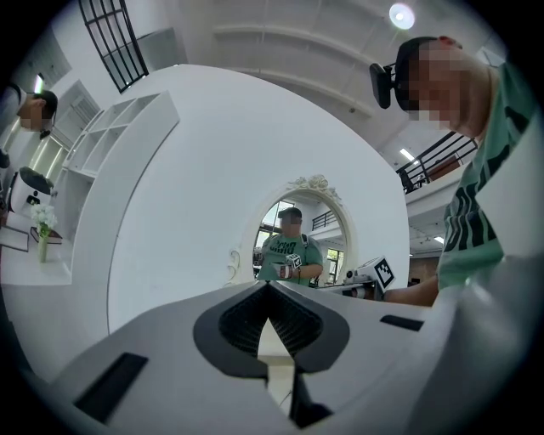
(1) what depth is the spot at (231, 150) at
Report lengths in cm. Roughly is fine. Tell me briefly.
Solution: From the lens, the spot at (231, 150) is about 63cm away.
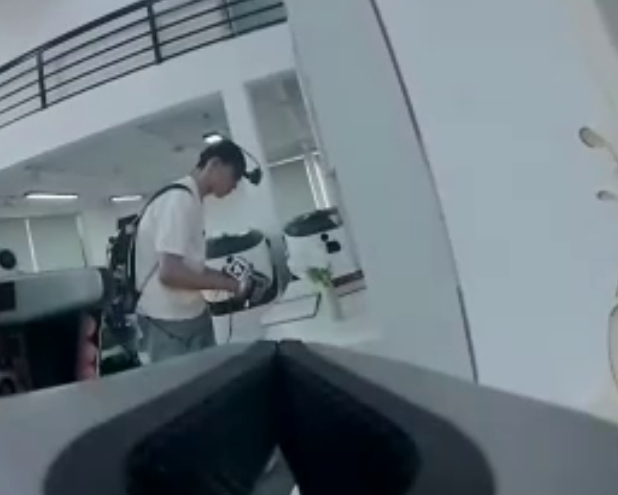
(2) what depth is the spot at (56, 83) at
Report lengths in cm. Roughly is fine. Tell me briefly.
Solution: From the lens, the spot at (56, 83) is about 312cm away.
